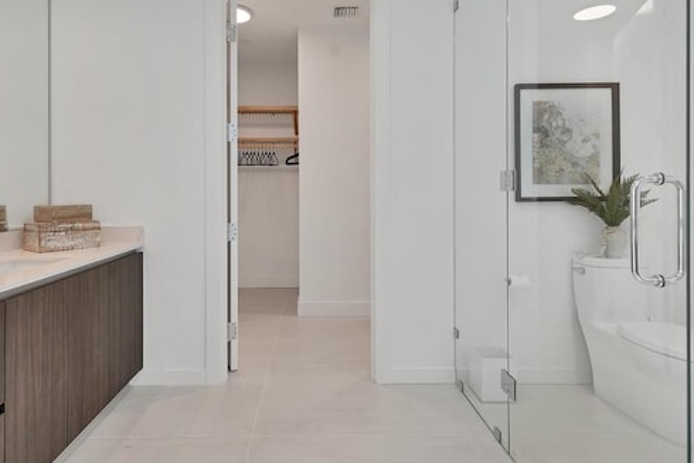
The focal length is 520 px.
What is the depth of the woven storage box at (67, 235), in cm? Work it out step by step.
Endpoints: (23, 238), (101, 236)
Real span ≈ 38.1 cm
Apparent span = √((101 - 23)² + (238 - 236)²) = 78 px
Distance from the camera = focal length · real span / apparent span = 520 · 38.1 / 78 = 254.0 cm
